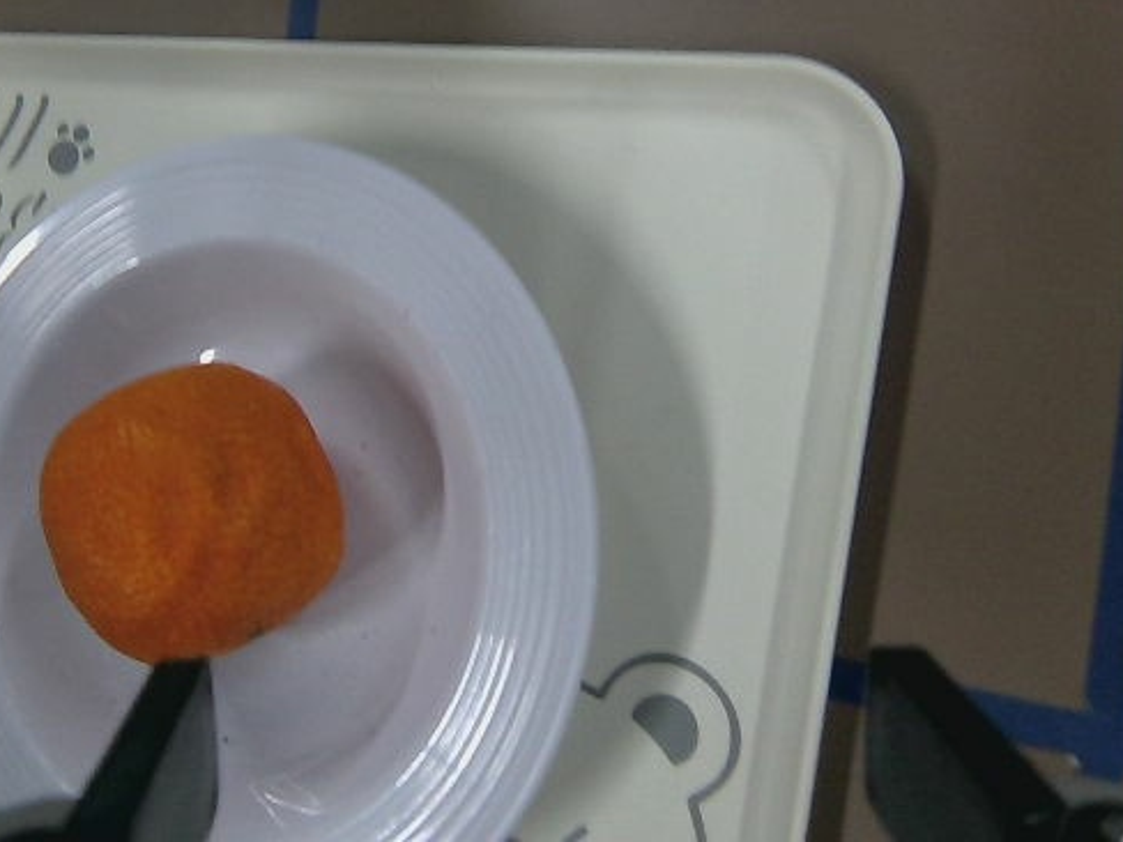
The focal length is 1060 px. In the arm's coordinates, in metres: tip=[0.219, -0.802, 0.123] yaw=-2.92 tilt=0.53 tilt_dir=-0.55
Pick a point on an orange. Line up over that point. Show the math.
Orange: at (189, 498)
Going straight down, the gripper lands at: (683, 639)
Error right in the picture ≈ -0.098 m
Error up in the picture ≈ 0.034 m
Picture right, in the arm's axes = (cos(yaw), sin(yaw)) = (cos(-2.92), sin(-2.92)) = (-0.976, -0.220)
Picture up, in the arm's axes = (-sin(yaw), cos(yaw)) = (0.220, -0.976)
Move = error right * picture right + error up * picture up = -0.098 * (-0.976, -0.220) + 0.034 * (0.220, -0.976) = (0.103, -0.012) m
Target = tip + move = (0.219, -0.802) + (0.103, -0.012) = (0.322, -0.814) m
Length of the move = sqrt(0.103^2 + (-0.012)^2) = 0.104 m
Lined up before the move (within 0.02 m)? 0.104 >= 0.02, so no
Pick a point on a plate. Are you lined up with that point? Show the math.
Plate: at (399, 714)
Going straight down, the gripper lands at: (683, 639)
Error right in the picture ≈ -0.075 m
Error up in the picture ≈ -0.018 m
Picture right, in the arm's axes = (cos(yaw), sin(yaw)) = (cos(-2.92), sin(-2.92)) = (-0.976, -0.220)
Picture up, in the arm's axes = (-sin(yaw), cos(yaw)) = (0.220, -0.976)
Move = error right * picture right + error up * picture up = -0.075 * (-0.976, -0.220) + (-0.018) * (0.220, -0.976) = (0.069, 0.034) m
Target = tip + move = (0.219, -0.802) + (0.069, 0.034) = (0.288, -0.768) m
Length of the move = sqrt(0.069^2 + 0.034^2) = 0.077 m
Lined up (within 0.02 m)? 0.077 >= 0.02, so no
